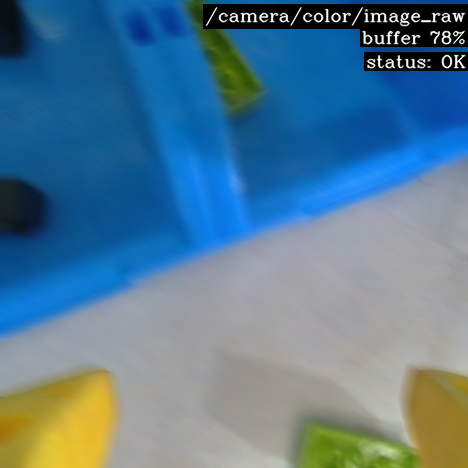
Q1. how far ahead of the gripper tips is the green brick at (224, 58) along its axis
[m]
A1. 0.172 metres.

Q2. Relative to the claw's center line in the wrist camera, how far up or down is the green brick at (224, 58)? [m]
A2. 0.066 metres up.

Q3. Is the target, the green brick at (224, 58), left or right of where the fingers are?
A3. Left.

